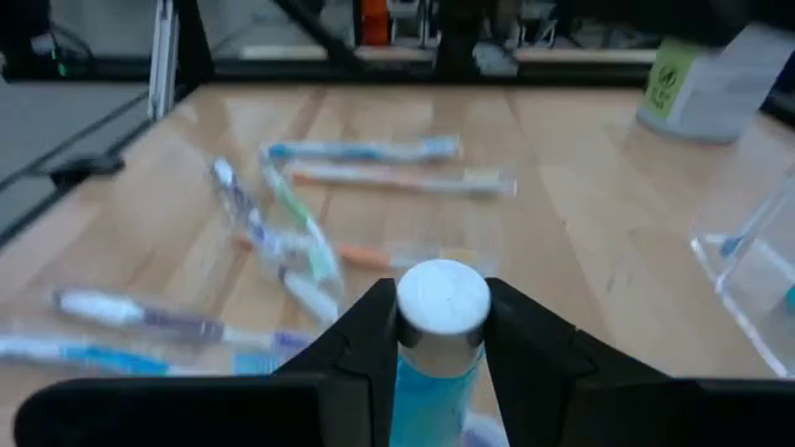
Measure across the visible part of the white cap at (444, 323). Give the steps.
True size ≈ 2.8 cm
Edge pixels: (444, 260), (444, 376)
Size in the image = 376 − 260 = 116 px
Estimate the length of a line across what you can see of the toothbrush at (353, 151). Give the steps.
True size ≈ 19.0 cm
Edge pixels: (267, 154), (457, 148)
Size in the image = √((457 − 267)² + (154 − 148)²) = 190 px
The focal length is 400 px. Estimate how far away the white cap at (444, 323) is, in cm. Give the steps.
Depth = focal length × true size ÷ size in the image = 400 × 2.8 ÷ 116 = 9.7 cm
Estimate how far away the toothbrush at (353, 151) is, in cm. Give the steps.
Depth = focal length × true size ÷ size in the image = 400 × 19.0 ÷ 190 = 40.0 cm
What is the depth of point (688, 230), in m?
0.309
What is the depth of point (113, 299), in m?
0.241
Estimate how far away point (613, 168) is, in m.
0.384
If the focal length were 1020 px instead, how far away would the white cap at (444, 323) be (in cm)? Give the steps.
Depth = focal length × true size ÷ size in the image = 1020 × 2.8 ÷ 116 = 24.6 cm
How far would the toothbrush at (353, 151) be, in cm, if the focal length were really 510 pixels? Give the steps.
Depth = focal length × true size ÷ size in the image = 510 × 19.0 ÷ 190 = 51.0 cm
